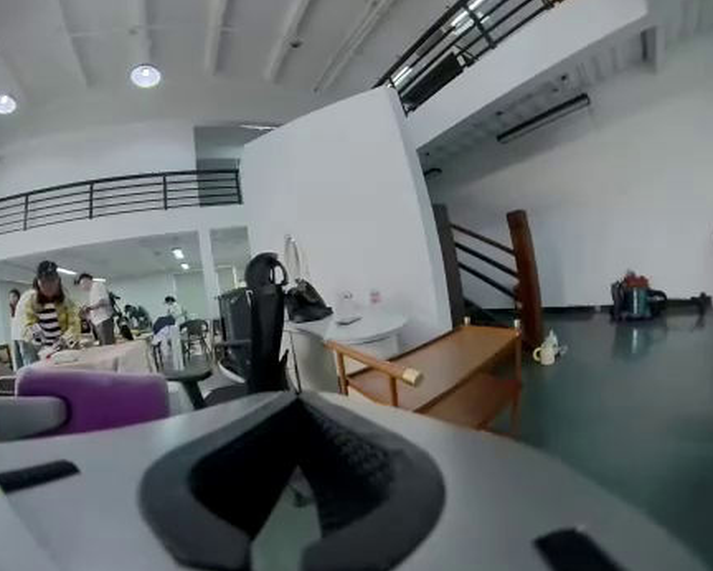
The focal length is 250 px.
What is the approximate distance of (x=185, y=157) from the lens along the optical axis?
375.1cm

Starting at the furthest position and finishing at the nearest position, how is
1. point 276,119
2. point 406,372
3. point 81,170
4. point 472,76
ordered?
point 276,119
point 81,170
point 472,76
point 406,372

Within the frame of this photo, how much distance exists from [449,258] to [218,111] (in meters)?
5.57

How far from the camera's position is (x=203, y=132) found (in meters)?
4.25

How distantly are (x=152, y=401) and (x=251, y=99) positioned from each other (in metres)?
6.41

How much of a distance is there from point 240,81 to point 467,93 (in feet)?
16.84

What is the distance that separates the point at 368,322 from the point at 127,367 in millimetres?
1328

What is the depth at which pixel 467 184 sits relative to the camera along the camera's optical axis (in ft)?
11.69

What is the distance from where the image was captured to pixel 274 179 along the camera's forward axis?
268.5 cm

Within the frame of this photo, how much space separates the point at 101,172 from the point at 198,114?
2.31 metres

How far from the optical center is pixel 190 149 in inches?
149.54

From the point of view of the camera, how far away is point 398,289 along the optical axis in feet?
4.59

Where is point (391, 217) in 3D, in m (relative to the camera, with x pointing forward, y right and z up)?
(1.348, 0.199, 0.369)

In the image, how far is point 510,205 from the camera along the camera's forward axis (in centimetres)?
313.7

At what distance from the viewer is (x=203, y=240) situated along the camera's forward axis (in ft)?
12.54

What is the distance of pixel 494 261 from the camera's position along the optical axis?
235.2 cm

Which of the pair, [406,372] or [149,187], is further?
[149,187]

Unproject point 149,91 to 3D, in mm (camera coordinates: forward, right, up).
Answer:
(3174, -4069, 4103)

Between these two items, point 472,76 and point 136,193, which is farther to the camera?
point 136,193

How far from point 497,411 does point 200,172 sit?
17.380ft

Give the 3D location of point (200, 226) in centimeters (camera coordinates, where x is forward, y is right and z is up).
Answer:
(378.6, -273.7, 105.1)

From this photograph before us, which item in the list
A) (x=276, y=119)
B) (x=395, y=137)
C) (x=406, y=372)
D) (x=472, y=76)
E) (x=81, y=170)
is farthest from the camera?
(x=276, y=119)

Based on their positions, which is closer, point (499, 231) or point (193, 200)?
point (499, 231)
